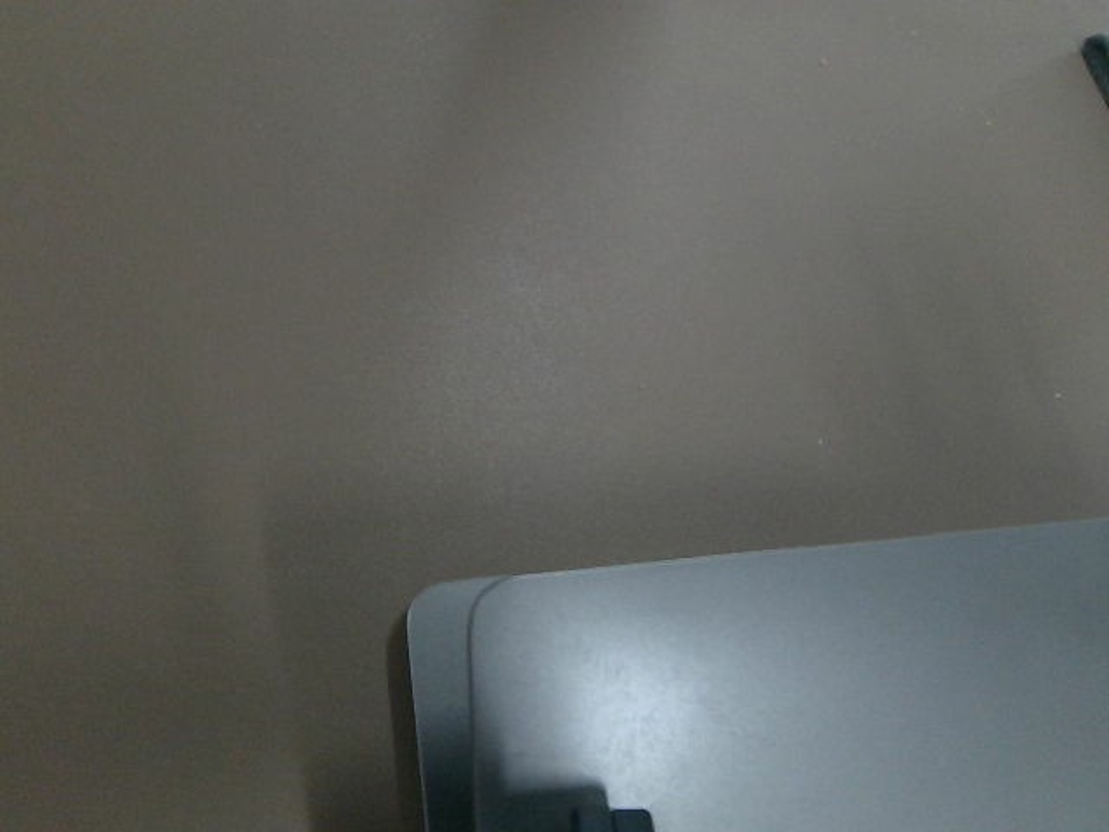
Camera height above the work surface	211 millimeters
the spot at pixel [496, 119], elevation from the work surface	0 millimeters
